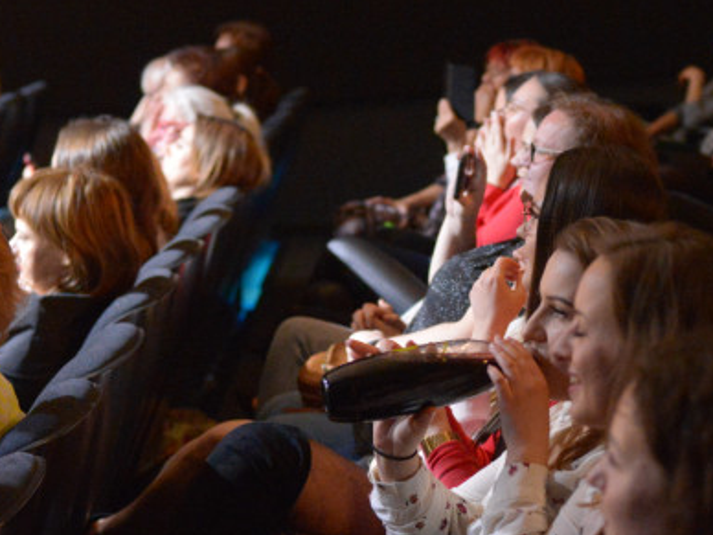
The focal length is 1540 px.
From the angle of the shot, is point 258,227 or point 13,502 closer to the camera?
point 13,502

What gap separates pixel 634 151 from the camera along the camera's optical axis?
2.72 meters

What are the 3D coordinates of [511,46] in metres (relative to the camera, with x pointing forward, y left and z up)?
(5.28, -0.53, 0.76)

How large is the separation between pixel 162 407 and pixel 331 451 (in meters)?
0.88

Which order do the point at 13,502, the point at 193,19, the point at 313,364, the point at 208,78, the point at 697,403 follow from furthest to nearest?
the point at 193,19
the point at 208,78
the point at 313,364
the point at 13,502
the point at 697,403

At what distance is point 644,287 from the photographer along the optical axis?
68.7 inches

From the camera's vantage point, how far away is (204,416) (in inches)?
144

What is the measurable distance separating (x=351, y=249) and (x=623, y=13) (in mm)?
4630

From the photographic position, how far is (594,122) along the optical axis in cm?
292

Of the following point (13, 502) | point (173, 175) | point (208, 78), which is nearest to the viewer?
point (13, 502)

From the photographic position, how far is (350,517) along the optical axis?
2.47 meters

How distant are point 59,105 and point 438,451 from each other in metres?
6.09

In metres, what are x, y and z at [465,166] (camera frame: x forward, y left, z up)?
(3.84, -0.27, 0.25)

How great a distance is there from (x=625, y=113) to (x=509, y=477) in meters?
1.38

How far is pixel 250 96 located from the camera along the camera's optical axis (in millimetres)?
6373

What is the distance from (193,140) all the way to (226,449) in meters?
2.02

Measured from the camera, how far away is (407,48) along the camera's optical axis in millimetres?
8077

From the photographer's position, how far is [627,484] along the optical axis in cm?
130

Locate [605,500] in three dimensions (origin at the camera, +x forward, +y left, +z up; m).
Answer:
(1.33, -0.22, -0.20)

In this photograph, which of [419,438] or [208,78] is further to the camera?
[208,78]

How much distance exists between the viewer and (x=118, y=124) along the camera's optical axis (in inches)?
143

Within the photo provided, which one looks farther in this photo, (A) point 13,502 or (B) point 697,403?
(A) point 13,502

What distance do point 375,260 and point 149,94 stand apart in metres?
2.09
